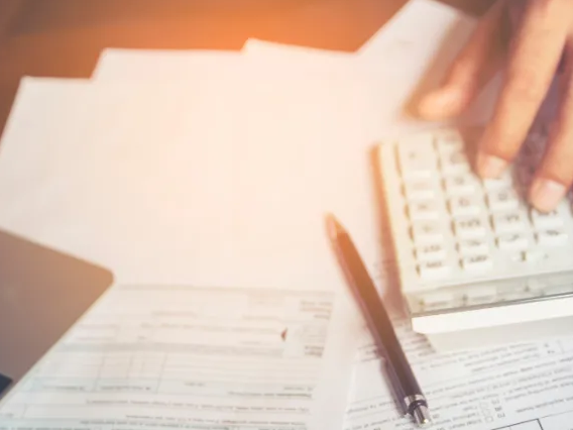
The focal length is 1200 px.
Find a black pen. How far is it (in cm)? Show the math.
Location: (378, 323)
Edges: (330, 214), (424, 422)
Size in pixels = √((424 − 330)² + (422 − 214)²) = 228 px
True size ≈ 10.4 cm
Depth = focal length × true size ÷ size in pixels = 1200 × 10.4 ÷ 228 = 54.7 cm
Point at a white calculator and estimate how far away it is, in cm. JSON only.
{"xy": [502, 244], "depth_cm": 55.4}
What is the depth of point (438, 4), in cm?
69.6
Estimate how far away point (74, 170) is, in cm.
66.0
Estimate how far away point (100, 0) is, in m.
0.743
